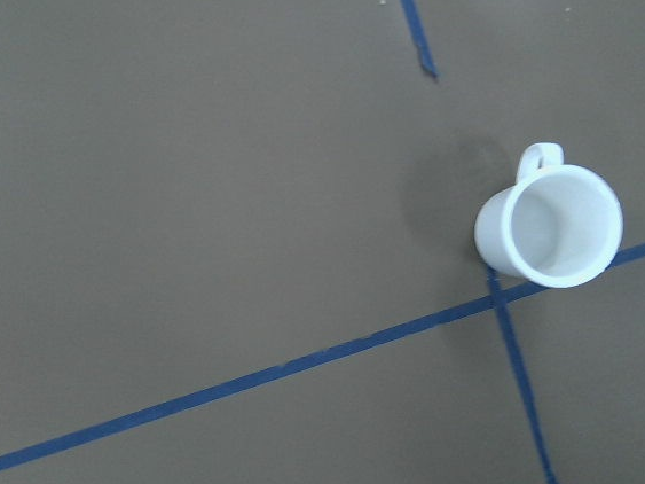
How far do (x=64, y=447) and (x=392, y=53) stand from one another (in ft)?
1.193

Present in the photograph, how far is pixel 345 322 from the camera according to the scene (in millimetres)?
382

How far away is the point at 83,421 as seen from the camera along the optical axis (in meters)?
0.370

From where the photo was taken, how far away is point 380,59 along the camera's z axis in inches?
15.27

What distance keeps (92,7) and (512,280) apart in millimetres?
361

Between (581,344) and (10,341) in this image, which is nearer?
(10,341)

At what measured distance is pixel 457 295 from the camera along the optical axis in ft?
1.271

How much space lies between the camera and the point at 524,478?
386mm

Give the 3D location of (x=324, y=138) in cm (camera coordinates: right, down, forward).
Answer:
(0.2, -7.5, 38.4)

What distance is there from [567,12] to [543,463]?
13.20 inches

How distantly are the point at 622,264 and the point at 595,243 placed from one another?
0.242 feet

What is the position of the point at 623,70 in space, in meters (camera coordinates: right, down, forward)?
(0.227, -0.129, 0.399)

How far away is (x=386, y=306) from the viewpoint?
0.384 metres

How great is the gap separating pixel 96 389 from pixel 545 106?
38.3 cm

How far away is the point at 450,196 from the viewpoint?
1.275ft

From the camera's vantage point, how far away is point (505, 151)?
1.286ft

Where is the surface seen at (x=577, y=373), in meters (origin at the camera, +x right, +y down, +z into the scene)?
(0.188, 0.097, 0.391)

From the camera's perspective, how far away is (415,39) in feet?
1.279

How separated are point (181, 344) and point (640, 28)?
41.4 cm
